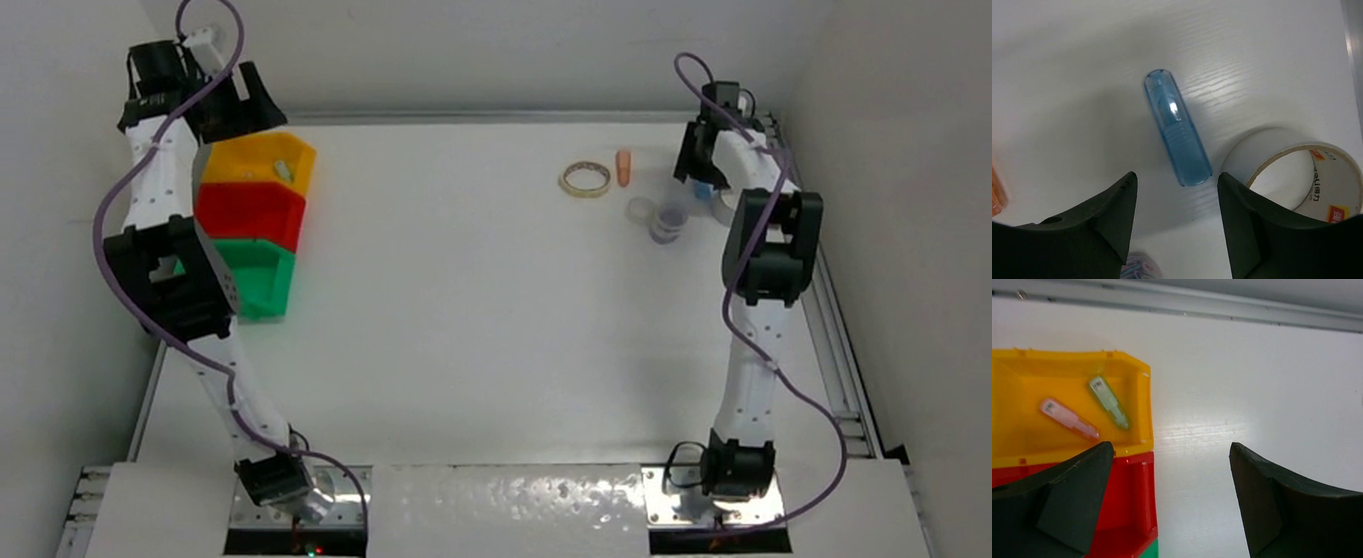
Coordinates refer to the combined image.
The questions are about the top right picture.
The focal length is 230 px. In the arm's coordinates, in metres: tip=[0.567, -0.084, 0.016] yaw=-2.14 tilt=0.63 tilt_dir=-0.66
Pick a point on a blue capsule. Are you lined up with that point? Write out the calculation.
Blue capsule: pixel (1177, 136)
Where the gripper would land, going straight down: (1175, 166)
Offset right in the image ≈ 0.001 m
Offset up in the image ≈ 0.022 m
Image right, in the arm's axes = (cos(yaw), sin(yaw)) = (cos(-2.14), sin(-2.14)) = (-0.539, -0.842)
Image up, in the arm's axes = (-sin(yaw), cos(yaw)) = (0.842, -0.539)
Move = offset right · image right + offset up · image up = 0.001 · (-0.539, -0.842) + 0.022 · (0.842, -0.539) = (0.018, -0.013) m
Target = tip + move = (0.567, -0.084) + (0.018, -0.013) = (0.585, -0.097) m
Length of the move = √(0.018² + (-0.013)²) = 0.022 m
Lined up (within 0.02 m)? 0.022 ≥ 0.02, so no
